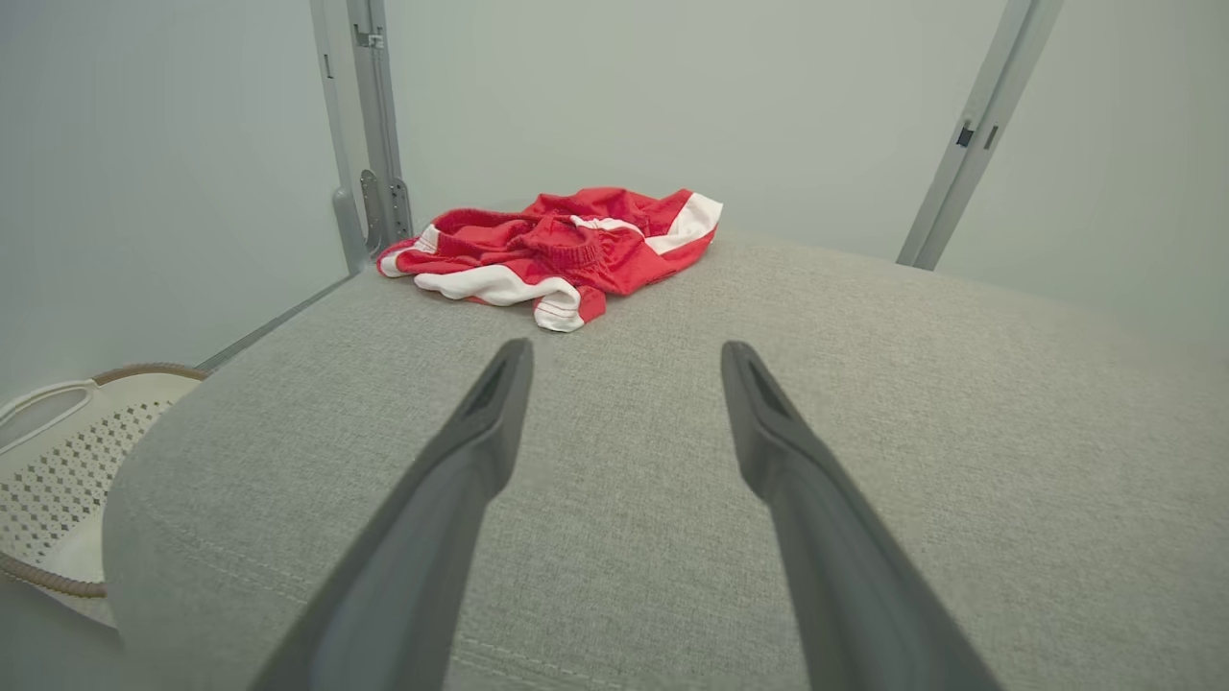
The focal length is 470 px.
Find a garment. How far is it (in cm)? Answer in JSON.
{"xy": [595, 243], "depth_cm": 35.7}
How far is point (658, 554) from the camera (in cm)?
21.1
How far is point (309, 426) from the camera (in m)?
0.248
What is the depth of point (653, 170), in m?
0.832
